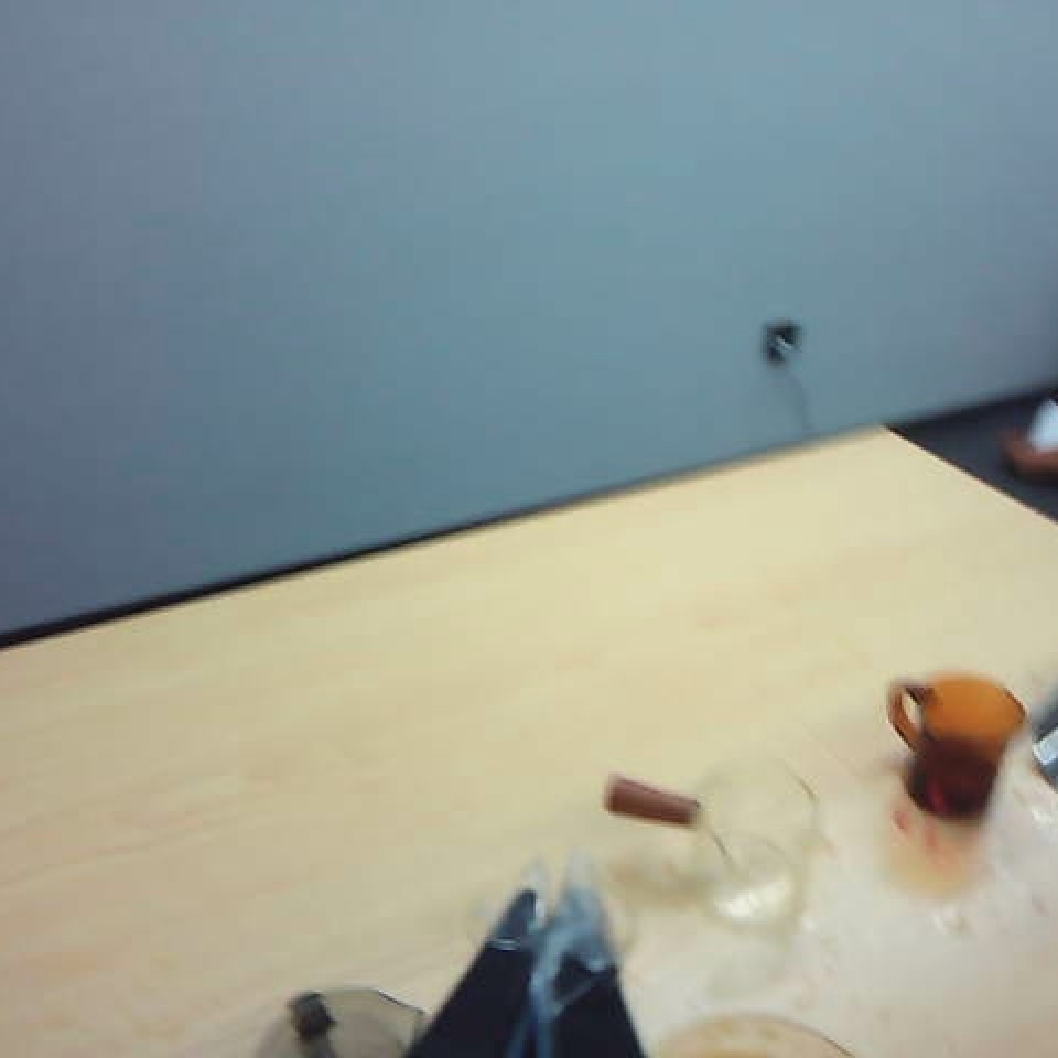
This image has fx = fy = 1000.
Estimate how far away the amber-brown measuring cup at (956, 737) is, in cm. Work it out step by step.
True size ≈ 7.7 cm
Opposite edges: (956, 675), (956, 816)
Size in pixels = 816 − 675 = 141 px
Depth = focal length × true size / size in pixels = 1000 × 7.7 / 141 = 54.6 cm
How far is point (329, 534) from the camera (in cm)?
202.3
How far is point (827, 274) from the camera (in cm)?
239.1
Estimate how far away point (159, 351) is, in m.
1.672
